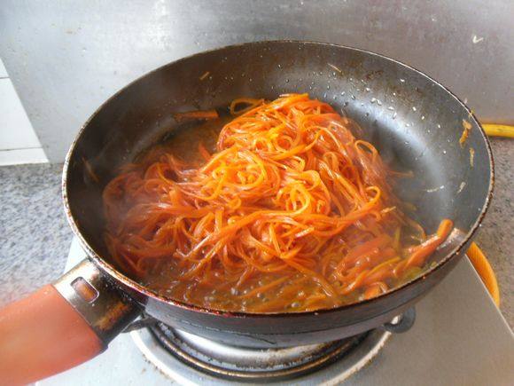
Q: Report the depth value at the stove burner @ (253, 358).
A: 39cm
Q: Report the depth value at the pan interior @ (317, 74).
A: 49cm
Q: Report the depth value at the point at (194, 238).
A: 40cm
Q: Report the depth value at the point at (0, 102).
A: 55cm
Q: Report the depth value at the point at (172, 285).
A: 39cm
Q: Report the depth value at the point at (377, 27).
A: 50cm
